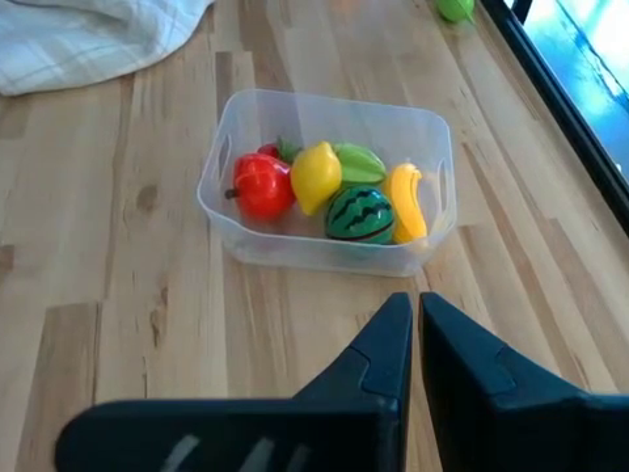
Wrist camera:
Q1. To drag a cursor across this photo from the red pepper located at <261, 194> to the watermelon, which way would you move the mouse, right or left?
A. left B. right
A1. B

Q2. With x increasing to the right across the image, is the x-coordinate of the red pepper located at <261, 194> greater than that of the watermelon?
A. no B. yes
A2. A

